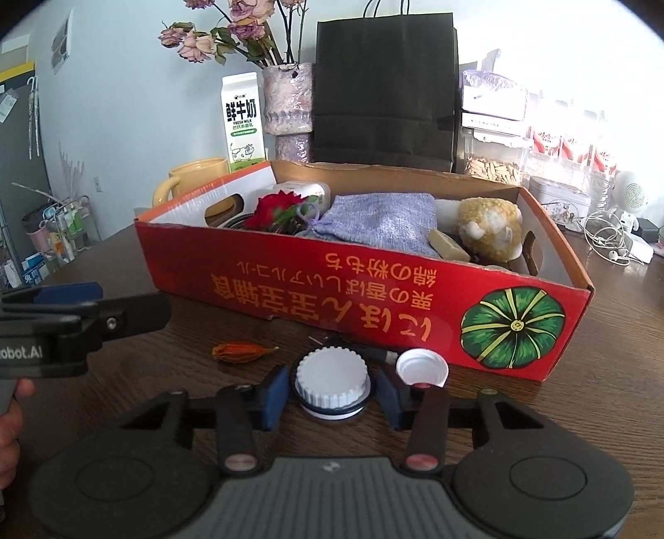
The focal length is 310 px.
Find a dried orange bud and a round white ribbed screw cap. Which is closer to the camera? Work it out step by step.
Dried orange bud: pixel (241, 353), depth ≈ 18.2 cm
Round white ribbed screw cap: pixel (332, 384), depth ≈ 13.3 cm
Depths: 13.3 < 18.2
Closer: round white ribbed screw cap
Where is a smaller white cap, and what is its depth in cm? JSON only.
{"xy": [421, 367], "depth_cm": 16.7}
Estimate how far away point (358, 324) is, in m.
0.184
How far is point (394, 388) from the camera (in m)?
0.103
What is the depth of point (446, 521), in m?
0.039
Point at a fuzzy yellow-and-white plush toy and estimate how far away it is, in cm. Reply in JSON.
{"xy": [488, 228], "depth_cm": 21.5}
